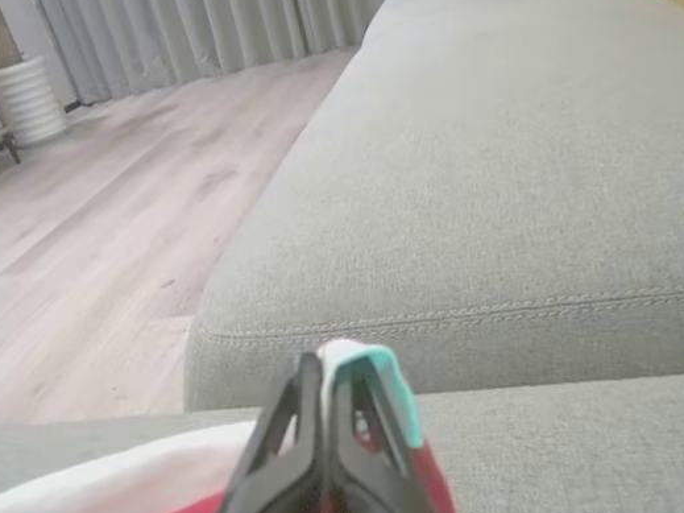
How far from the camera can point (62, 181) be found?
2.384m

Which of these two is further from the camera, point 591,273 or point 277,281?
point 277,281

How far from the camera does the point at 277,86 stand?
117.18 inches

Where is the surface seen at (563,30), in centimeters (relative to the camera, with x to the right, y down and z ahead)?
(28.9, -29.3, 89.0)

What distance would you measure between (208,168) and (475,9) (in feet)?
3.623

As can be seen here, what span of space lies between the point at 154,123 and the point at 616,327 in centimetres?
279.2

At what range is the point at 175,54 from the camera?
369.1 cm

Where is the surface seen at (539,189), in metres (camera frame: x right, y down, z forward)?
(0.140, -0.047, 0.474)

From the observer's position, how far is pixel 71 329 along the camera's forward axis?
4.215 ft

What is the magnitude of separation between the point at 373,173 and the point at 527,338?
23.4 cm

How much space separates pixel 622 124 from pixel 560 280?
206mm

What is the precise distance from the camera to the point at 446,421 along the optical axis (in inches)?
10.77

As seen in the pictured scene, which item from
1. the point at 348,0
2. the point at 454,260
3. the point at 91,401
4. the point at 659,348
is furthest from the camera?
the point at 348,0

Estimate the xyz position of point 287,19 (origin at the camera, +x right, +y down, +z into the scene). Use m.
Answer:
(-0.285, -1.233, 3.523)

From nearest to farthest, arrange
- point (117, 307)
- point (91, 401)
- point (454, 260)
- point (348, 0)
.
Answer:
1. point (454, 260)
2. point (91, 401)
3. point (117, 307)
4. point (348, 0)

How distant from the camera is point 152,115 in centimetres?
310.8

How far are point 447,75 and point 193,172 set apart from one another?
139.9cm

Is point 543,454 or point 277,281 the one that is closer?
point 543,454

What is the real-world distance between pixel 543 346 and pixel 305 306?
15.8 cm

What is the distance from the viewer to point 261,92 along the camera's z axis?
9.697 feet

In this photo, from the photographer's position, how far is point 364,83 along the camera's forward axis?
928mm

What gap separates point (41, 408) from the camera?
1.043 m

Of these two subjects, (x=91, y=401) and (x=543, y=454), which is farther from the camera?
(x=91, y=401)
